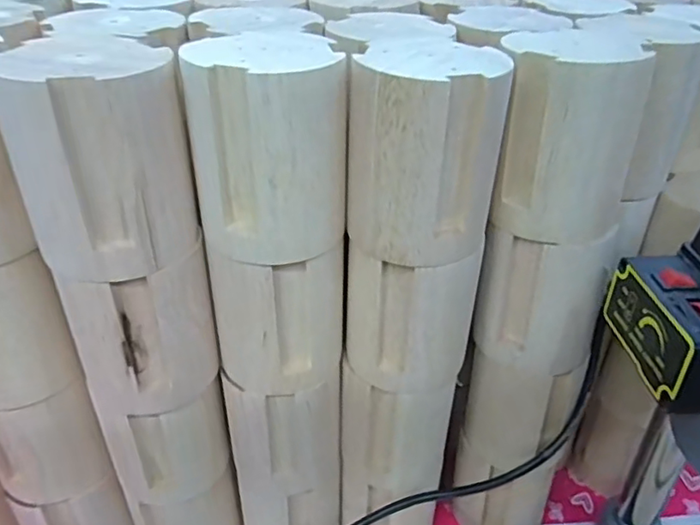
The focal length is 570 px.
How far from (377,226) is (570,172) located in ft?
0.348

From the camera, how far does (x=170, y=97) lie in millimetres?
268

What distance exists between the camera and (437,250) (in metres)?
0.299

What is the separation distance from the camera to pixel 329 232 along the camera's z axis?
0.305 meters

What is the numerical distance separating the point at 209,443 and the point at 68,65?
25.8 centimetres

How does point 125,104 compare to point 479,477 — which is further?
point 479,477

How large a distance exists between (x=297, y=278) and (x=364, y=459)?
16.6 cm

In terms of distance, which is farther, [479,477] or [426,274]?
[479,477]

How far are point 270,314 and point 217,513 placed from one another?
0.715 feet

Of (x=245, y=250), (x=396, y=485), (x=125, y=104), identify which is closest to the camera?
(x=125, y=104)

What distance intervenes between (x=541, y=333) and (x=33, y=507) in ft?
1.194

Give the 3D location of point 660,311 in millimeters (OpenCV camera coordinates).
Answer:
(155, 25, 279)

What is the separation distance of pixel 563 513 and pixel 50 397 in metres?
0.427

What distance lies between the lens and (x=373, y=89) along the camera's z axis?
26.1 centimetres

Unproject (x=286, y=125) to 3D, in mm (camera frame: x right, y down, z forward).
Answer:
(-29, -62, 259)

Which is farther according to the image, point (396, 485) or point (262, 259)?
point (396, 485)

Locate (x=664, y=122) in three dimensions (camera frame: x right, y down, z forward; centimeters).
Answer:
(19.1, -8.5, 34.0)

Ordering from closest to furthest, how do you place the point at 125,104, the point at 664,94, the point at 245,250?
the point at 125,104, the point at 245,250, the point at 664,94

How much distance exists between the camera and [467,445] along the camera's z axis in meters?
0.441

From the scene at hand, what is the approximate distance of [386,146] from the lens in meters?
0.271

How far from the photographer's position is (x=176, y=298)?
0.312 meters

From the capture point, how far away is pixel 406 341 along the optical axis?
33.7 cm

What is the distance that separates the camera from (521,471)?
41.0 cm
